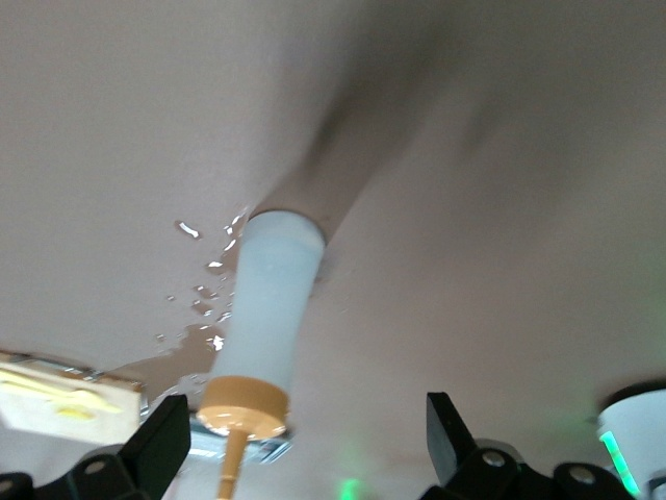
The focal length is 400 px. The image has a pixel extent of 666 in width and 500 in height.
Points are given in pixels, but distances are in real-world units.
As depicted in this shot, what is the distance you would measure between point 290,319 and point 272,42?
171 mm

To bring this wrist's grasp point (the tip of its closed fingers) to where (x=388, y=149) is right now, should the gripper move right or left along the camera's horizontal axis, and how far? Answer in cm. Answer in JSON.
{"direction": "right", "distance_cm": 4.7}

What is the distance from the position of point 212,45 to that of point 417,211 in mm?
183

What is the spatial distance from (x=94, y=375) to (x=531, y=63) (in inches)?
25.97

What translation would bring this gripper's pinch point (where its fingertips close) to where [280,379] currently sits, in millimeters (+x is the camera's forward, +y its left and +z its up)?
(81, 23, -18)

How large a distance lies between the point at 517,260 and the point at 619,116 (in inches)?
5.42

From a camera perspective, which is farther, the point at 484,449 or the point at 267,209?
the point at 267,209

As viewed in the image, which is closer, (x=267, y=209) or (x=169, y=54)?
(x=169, y=54)

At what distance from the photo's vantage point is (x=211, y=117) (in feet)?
0.884

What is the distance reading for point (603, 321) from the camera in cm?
40.0

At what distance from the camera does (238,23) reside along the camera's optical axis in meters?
0.224

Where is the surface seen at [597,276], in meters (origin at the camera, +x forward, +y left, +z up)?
(0.352, -0.231, -0.022)

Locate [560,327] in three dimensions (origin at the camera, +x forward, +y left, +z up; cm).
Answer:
(41.4, -23.3, -7.9)

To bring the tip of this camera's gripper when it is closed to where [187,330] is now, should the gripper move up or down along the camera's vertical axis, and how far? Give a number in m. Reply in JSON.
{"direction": "down", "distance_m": 0.036}

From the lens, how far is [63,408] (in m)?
0.666

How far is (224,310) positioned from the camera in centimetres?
44.6

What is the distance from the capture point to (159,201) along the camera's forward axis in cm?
33.1

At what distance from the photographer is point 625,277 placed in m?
0.350

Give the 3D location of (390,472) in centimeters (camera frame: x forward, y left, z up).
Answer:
(86.2, -11.9, -47.5)

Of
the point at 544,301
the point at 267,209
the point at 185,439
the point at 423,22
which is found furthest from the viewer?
the point at 544,301

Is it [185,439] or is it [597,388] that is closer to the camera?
[185,439]

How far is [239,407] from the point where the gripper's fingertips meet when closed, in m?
0.077

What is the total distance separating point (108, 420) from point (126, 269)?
1.462 ft

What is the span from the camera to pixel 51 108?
274mm

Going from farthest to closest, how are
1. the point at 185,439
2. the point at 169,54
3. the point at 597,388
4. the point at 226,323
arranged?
the point at 597,388 → the point at 226,323 → the point at 169,54 → the point at 185,439

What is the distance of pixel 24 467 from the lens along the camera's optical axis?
1.122 meters

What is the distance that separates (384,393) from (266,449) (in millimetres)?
290
